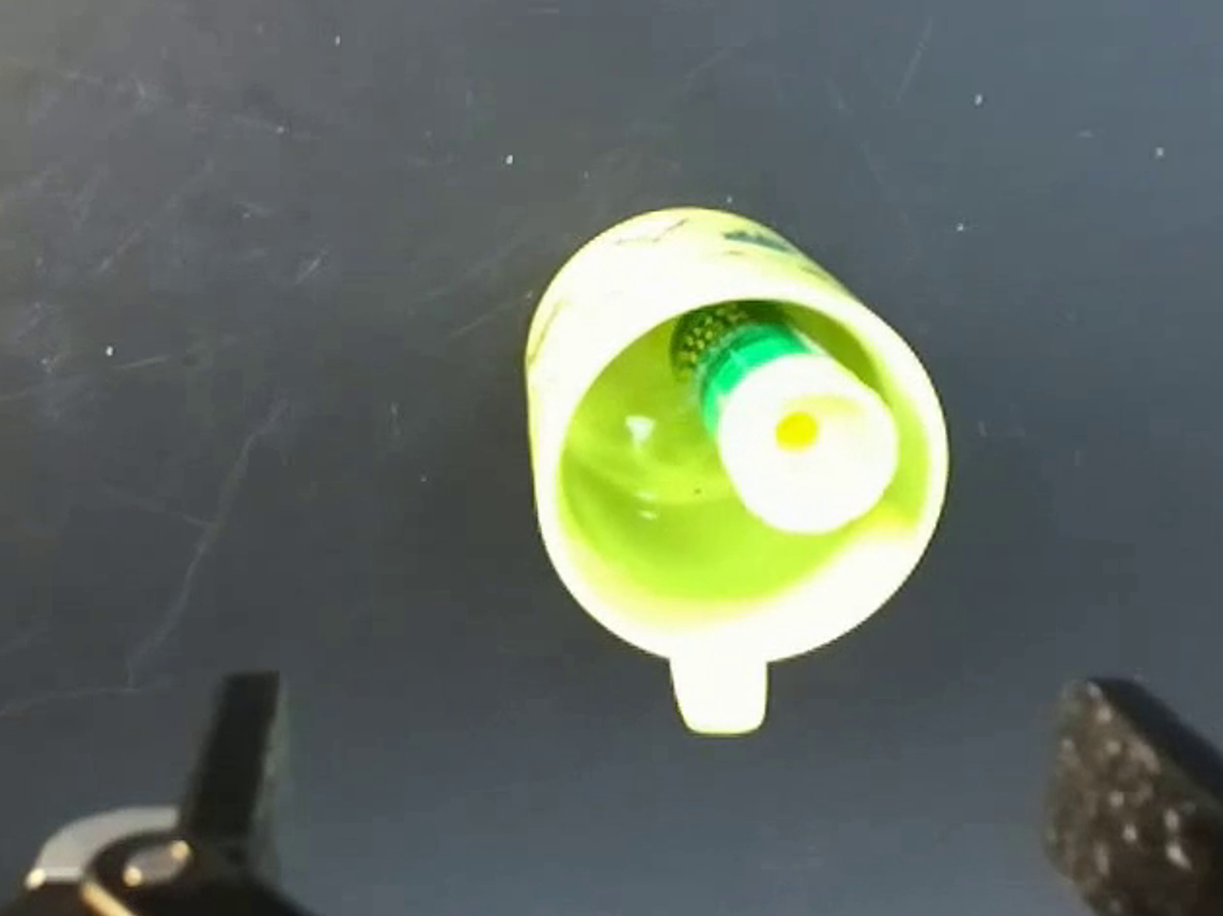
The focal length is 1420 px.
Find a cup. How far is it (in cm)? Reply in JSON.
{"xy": [606, 288], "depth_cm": 31.9}
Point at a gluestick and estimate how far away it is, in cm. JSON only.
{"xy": [804, 439], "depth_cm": 27.5}
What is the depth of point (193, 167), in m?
0.37
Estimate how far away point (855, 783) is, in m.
0.44
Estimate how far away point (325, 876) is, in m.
0.46
